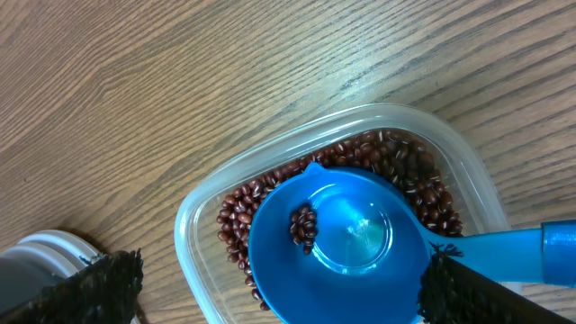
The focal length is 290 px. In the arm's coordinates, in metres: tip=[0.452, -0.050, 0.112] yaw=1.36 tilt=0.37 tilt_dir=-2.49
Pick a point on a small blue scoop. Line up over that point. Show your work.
Small blue scoop: at (351, 283)
Where the gripper would land: (326, 193)
Gap right in the picture ≈ 0.018 m
Gap up in the picture ≈ -0.051 m
Picture right, in the arm's axes = (cos(yaw), sin(yaw)) = (cos(1.36), sin(1.36)) = (0.209, 0.978)
Picture up, in the arm's axes = (-sin(yaw), cos(yaw)) = (-0.978, 0.209)
Move = gap right * picture right + gap up * picture up = 0.018 * (0.209, 0.978) + (-0.051) * (-0.978, 0.209) = (0.054, 0.007) m
Goal = tip + move = (0.452, -0.050) + (0.054, 0.007) = (0.506, -0.043) m
Distance to move = sqrt(0.054^2 + 0.007^2) = 0.054 m
Lined up to begin with (within 0.02 m)? 0.054 >= 0.02, so no
